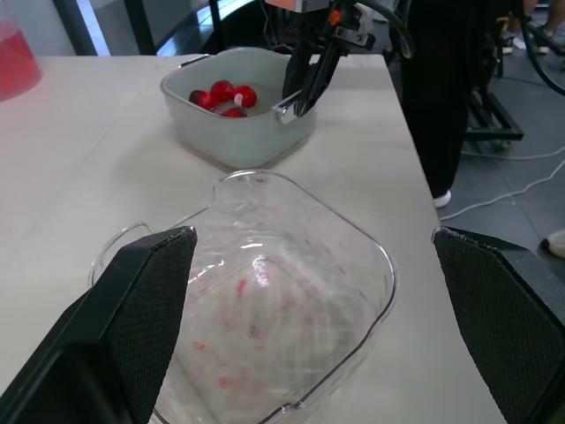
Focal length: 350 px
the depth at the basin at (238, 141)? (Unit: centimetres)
35.1 cm
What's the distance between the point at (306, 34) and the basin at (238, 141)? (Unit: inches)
4.6 in
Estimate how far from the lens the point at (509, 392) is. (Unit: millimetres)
68 mm
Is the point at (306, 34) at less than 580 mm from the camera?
yes
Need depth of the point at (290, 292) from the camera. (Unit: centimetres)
27.9 cm
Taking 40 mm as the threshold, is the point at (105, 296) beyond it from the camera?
yes
